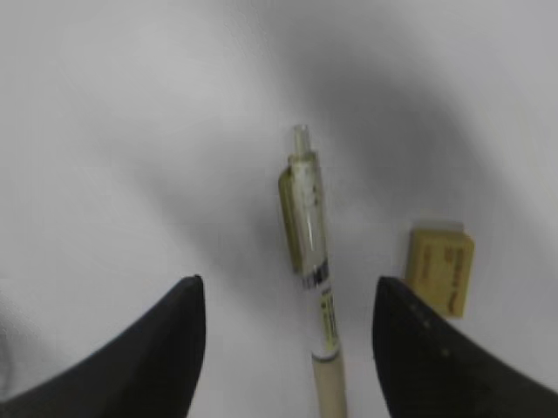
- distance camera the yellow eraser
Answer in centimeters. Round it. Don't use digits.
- Seventeen centimetres.
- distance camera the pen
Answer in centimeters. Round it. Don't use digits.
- Sixteen centimetres.
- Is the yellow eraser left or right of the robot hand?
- Right.
